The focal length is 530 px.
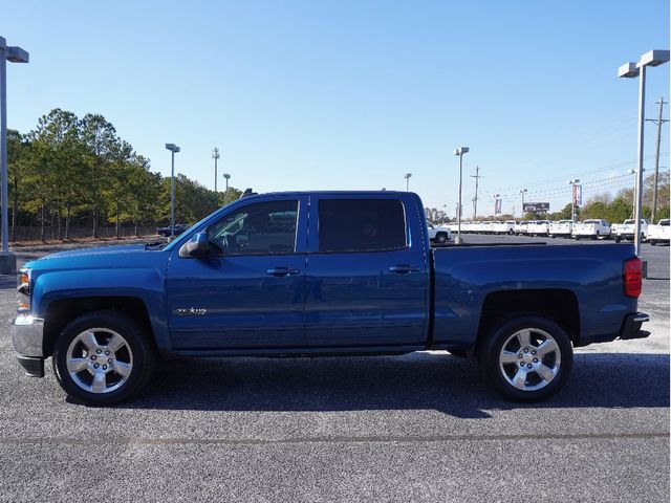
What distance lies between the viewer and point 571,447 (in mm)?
3812

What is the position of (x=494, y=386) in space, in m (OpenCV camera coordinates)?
(1.48, 1.26, 4.91)

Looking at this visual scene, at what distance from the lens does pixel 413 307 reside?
472cm

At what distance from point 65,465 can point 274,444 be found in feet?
4.55

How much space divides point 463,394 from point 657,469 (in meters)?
1.78

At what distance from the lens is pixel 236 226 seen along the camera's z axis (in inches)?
191

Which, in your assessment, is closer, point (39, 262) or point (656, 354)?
point (39, 262)

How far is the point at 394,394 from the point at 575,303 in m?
1.89

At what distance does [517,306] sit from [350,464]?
97.1 inches

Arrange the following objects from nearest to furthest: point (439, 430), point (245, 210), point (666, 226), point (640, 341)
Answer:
point (439, 430)
point (245, 210)
point (640, 341)
point (666, 226)

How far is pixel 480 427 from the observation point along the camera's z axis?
13.8ft

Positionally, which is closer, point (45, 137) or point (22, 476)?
point (22, 476)

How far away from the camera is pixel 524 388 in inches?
188

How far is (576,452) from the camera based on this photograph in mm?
3744

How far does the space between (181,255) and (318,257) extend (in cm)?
121

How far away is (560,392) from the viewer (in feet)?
16.7

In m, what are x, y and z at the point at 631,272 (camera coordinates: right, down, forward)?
(2.73, 0.20, 4.85)

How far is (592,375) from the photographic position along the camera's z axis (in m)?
5.66

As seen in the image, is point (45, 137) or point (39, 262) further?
point (45, 137)

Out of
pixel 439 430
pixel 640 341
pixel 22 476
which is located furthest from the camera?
pixel 640 341

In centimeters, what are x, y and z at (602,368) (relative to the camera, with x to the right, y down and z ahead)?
(302, 132, 596)

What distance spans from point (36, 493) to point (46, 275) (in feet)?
6.88

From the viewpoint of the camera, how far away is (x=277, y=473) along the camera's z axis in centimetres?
341
